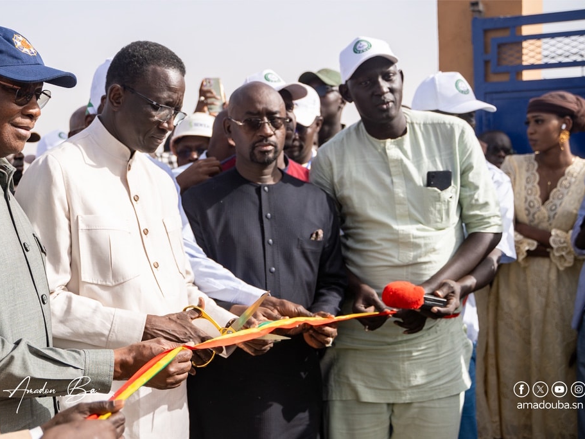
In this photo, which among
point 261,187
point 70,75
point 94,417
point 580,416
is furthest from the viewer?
point 580,416

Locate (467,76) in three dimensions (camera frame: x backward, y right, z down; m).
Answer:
(-8.95, 2.17, -1.76)

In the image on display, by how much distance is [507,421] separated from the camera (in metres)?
6.12

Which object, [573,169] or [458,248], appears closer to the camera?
[458,248]

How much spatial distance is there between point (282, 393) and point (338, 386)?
51 cm

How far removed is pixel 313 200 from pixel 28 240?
189 cm

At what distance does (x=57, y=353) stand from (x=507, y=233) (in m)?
3.53

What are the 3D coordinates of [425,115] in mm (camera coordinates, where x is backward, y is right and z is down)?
(-4376, 804, -629)

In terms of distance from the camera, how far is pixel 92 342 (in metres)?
2.95

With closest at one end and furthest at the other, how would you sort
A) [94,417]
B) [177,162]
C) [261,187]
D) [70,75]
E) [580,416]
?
[94,417]
[70,75]
[261,187]
[580,416]
[177,162]

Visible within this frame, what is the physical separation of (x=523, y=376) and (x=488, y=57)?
3.15 meters

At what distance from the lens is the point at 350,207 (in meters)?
4.27

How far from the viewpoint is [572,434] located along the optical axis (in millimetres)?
5778

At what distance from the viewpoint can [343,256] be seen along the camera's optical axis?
14.3ft

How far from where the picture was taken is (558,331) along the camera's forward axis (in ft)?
19.1

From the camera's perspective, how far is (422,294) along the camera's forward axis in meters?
3.79

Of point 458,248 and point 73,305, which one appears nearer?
point 73,305

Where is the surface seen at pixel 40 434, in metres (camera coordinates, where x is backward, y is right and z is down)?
(-1.99, -0.69, 0.59)

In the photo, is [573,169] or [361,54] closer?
[361,54]

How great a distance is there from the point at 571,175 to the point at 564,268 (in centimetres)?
77

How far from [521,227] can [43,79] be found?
4.36 metres

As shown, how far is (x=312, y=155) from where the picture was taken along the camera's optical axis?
5824 mm

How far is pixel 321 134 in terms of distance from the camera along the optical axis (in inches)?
253
